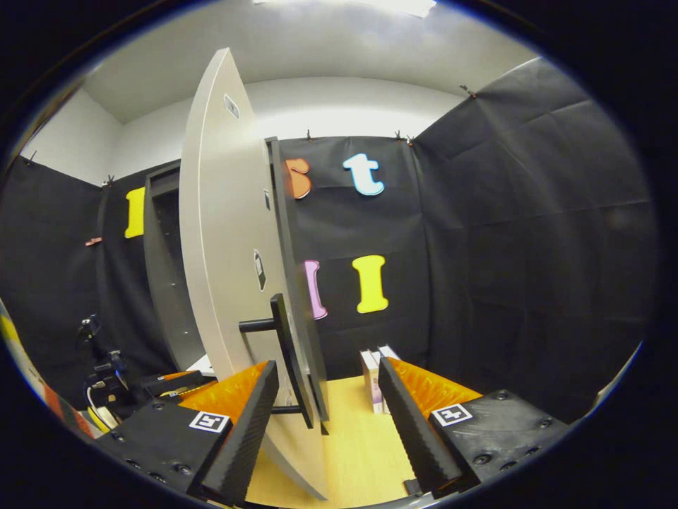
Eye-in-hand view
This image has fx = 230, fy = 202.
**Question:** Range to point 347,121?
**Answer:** 1.165 meters

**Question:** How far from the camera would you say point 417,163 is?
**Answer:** 1.133 meters

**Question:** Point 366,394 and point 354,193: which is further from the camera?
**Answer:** point 354,193

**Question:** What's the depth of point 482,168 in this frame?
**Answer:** 0.716 meters

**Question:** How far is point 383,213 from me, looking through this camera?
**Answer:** 1.074 meters

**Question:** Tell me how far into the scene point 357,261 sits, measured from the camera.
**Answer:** 1.022 meters

